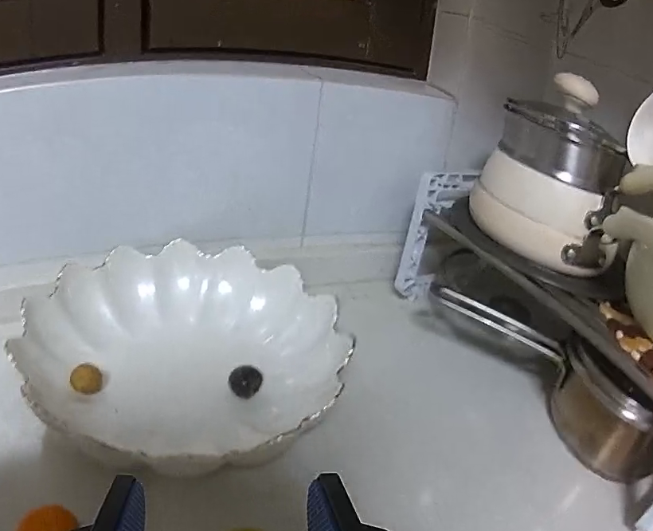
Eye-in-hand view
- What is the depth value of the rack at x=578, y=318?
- about 40.1cm
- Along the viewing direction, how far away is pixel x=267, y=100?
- about 48.1cm
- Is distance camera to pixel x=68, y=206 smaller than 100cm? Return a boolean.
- true
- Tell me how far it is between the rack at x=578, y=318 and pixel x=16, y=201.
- about 53.6cm
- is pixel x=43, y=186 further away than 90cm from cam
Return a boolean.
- false
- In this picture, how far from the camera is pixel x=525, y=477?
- about 39.0cm
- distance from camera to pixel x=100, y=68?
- about 42.7cm
